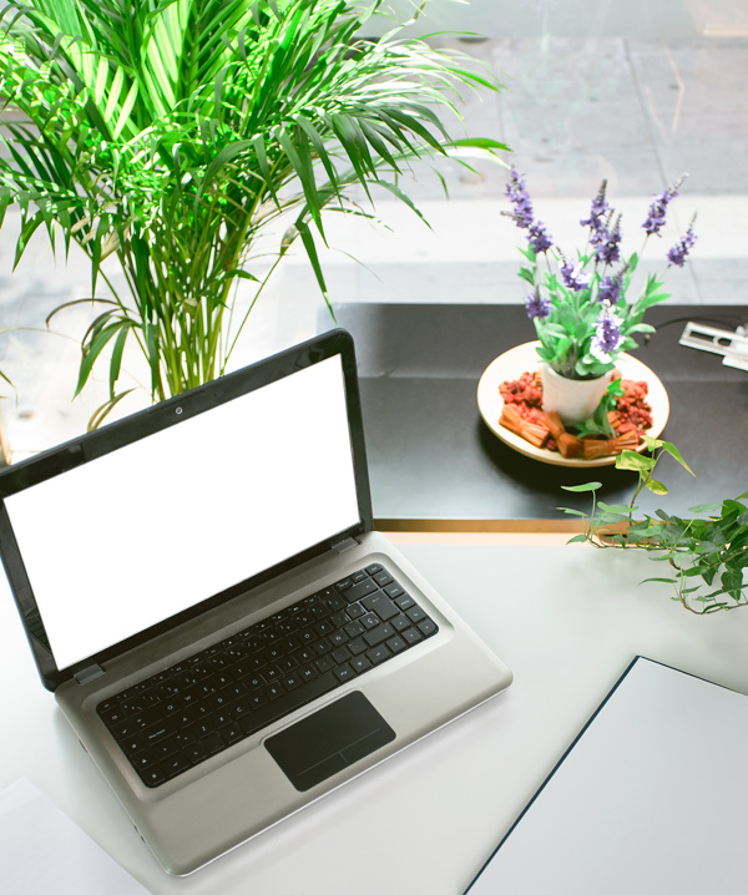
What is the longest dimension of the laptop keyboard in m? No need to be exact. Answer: Probably 0.3 m.
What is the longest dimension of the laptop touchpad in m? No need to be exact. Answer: close to 0.1 m
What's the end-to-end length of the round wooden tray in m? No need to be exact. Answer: Estimated 0.2 m.
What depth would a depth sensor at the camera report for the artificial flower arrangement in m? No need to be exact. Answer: 1.7 m, roughly.
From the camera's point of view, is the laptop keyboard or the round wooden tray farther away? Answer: The round wooden tray is the more distant one.
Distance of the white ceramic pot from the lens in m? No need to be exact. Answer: About 1.8 m from the camera.
